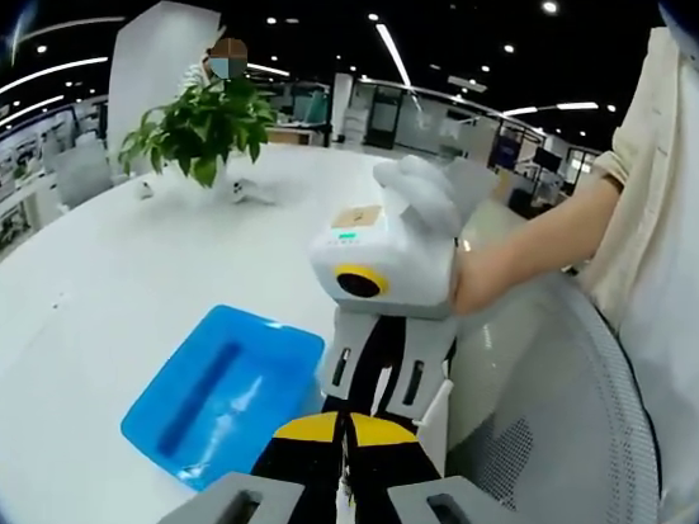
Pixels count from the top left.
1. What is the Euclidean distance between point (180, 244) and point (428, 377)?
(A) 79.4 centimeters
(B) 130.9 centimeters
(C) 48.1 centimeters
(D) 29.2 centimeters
(C)
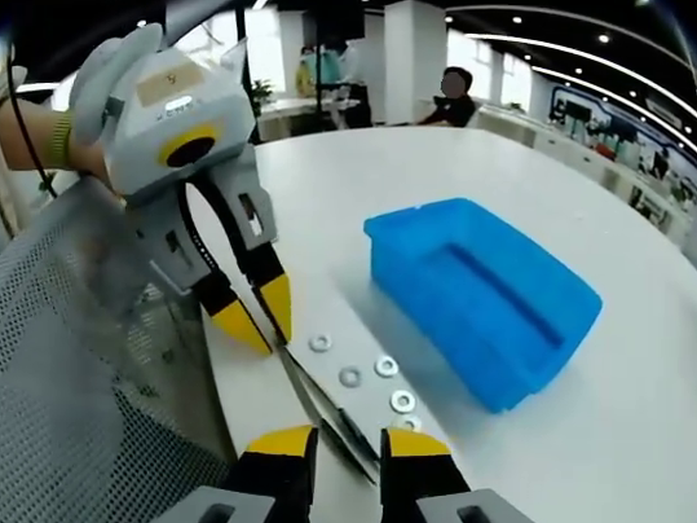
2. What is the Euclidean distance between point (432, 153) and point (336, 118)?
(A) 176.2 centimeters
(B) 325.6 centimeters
(A)
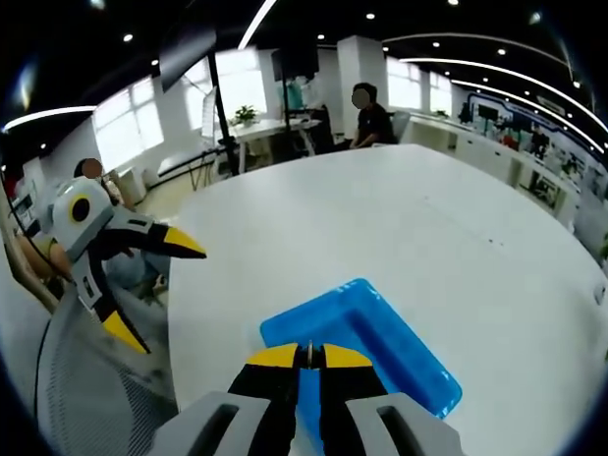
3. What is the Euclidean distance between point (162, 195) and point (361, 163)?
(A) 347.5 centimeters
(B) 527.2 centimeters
(A)
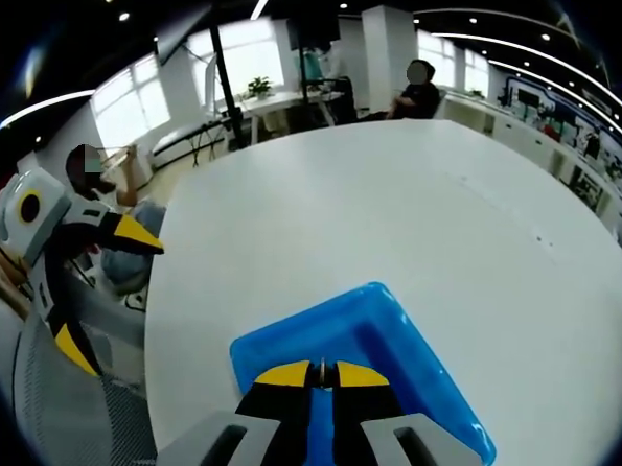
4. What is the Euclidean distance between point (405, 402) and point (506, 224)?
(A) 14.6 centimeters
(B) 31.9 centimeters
(B)
